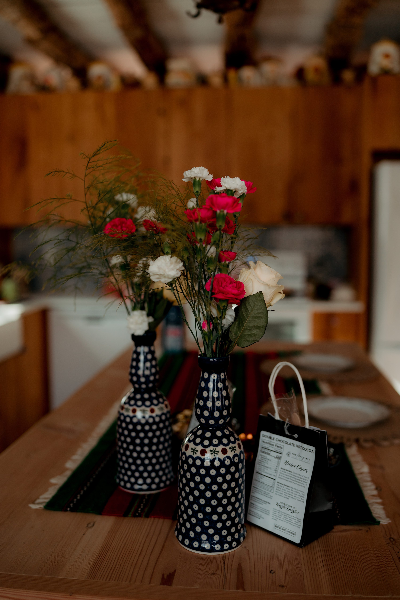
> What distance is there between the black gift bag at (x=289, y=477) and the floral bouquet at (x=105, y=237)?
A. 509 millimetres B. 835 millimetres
A
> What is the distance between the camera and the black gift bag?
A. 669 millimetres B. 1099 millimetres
B
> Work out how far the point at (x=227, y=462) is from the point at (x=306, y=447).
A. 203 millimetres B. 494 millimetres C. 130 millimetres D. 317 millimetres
C
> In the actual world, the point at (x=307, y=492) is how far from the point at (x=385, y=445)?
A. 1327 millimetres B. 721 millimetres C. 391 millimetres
C
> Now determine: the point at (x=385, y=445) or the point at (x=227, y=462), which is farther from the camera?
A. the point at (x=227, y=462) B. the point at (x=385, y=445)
B
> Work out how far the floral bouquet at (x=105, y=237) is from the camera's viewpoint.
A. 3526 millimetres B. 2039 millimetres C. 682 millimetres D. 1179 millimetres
D
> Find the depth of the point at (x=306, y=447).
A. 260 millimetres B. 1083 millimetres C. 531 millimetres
B
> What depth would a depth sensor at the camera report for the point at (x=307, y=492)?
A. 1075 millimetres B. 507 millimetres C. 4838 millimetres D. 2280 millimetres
A
